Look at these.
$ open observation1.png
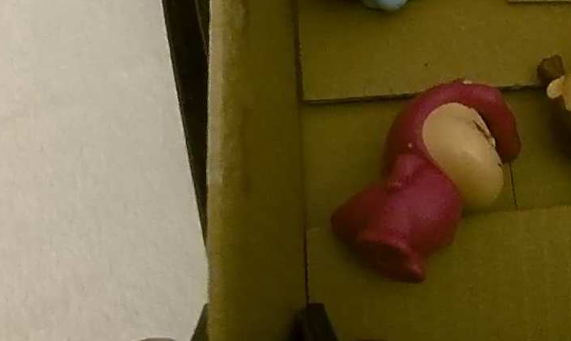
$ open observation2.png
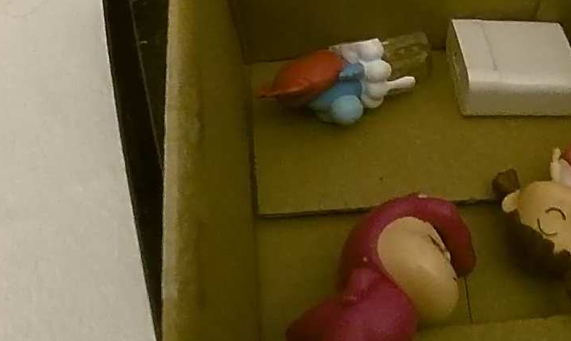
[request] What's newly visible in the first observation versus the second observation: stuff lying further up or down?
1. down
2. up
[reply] 1.
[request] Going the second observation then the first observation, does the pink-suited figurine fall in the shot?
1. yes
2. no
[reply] 2.
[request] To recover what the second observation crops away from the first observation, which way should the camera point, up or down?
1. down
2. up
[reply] 1.
